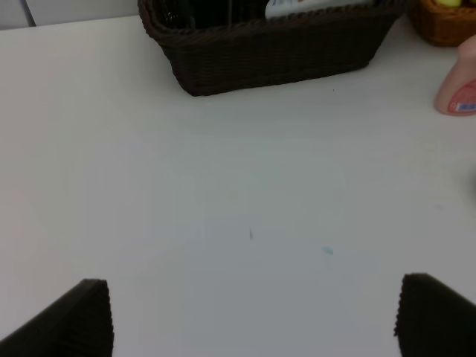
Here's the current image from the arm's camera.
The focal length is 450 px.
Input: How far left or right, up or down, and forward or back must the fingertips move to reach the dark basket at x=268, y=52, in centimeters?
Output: right: 3; up: 1; forward: 41
